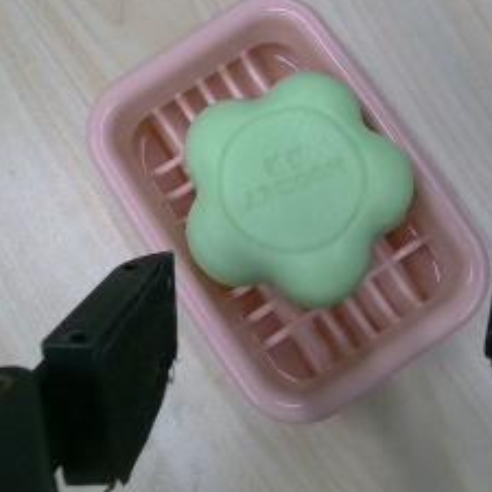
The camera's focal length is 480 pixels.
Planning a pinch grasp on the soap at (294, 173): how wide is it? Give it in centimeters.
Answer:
About 5.8 centimeters.
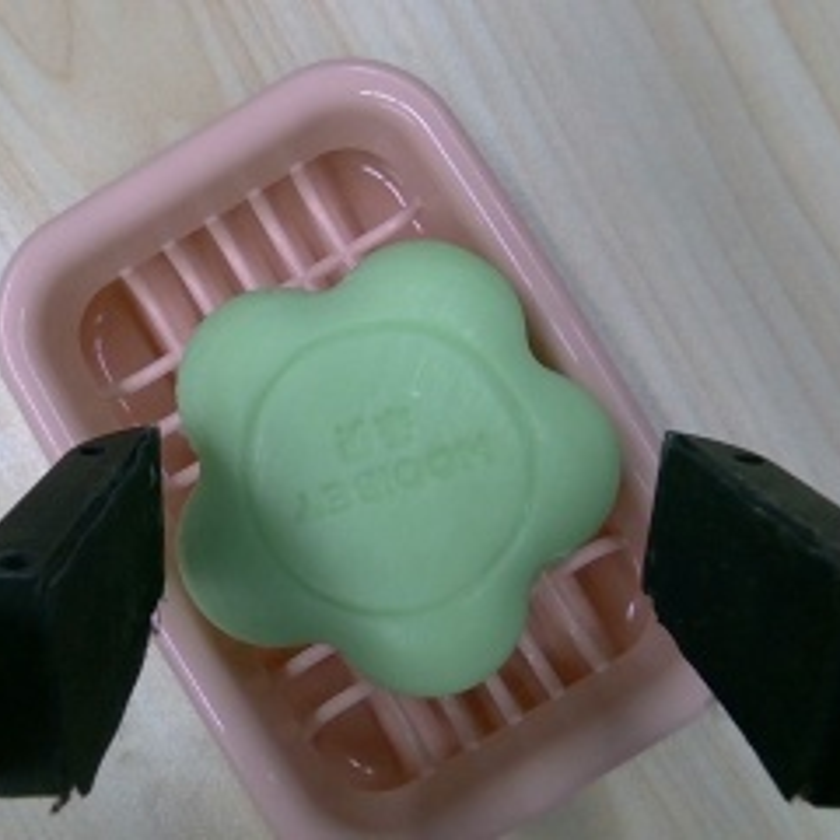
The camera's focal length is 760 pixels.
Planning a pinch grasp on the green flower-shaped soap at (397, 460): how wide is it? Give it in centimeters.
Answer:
About 5.8 centimeters.
